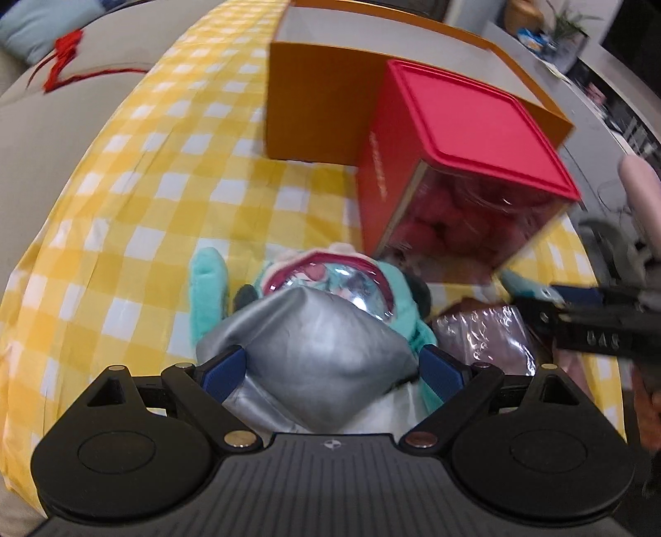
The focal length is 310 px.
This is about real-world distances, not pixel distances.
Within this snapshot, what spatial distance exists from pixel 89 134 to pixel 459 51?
0.51 m

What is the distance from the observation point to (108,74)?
14.15 inches

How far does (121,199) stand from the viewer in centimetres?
22.4

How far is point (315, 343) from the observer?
0.14 meters

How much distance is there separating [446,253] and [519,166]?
7.8cm

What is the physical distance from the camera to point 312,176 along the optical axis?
0.856ft

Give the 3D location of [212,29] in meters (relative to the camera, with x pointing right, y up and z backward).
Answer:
(-0.234, 0.487, -0.433)

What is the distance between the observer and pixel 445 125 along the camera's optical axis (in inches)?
5.74

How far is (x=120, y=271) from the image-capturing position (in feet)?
0.64

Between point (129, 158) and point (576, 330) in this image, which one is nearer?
point (576, 330)

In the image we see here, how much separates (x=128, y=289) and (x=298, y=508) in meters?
0.21

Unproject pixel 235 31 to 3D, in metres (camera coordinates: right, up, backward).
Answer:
(-0.182, 0.465, -0.430)

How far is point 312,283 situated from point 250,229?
0.07 metres

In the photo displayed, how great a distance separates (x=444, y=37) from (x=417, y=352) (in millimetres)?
407

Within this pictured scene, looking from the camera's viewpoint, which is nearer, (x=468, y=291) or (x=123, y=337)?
(x=123, y=337)

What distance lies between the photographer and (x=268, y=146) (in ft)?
0.83

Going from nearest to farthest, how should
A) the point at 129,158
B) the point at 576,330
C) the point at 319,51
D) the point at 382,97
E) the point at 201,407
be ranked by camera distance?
the point at 201,407
the point at 576,330
the point at 319,51
the point at 382,97
the point at 129,158

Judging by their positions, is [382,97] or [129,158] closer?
[382,97]

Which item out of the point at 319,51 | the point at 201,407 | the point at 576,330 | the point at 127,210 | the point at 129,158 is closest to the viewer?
the point at 201,407

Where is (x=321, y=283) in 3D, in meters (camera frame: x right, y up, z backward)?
(-0.006, -0.005, -0.193)

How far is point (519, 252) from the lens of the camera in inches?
7.91

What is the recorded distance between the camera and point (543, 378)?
75 mm

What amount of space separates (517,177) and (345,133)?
15.1 cm
